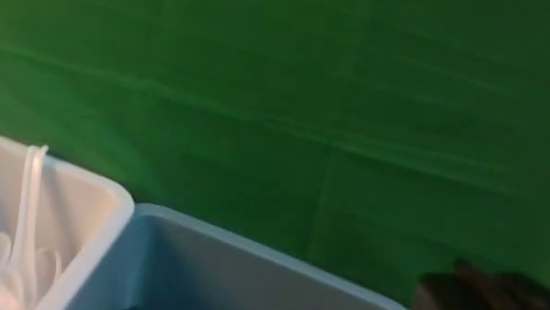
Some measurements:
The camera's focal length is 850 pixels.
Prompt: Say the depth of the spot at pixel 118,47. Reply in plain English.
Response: It's roughly 0.589 m from the lens.

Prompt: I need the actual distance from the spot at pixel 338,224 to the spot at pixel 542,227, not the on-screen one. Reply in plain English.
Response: Roughly 0.129 m.

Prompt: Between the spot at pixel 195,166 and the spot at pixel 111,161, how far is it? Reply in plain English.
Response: Approximately 0.068 m.

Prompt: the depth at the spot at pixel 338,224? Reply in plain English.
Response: Approximately 0.605 m.

